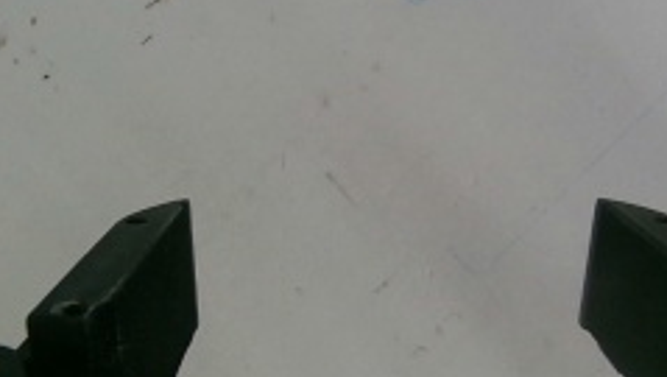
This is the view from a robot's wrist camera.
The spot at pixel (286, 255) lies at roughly 22.3 centimetres from the camera.
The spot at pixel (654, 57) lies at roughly 21.4 centimetres from the camera.
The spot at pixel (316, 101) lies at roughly 22.2 centimetres from the camera.
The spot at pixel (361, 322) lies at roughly 22.2 centimetres from the camera.
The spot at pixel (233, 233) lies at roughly 22.5 centimetres from the camera.
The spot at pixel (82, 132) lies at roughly 22.8 centimetres from the camera.
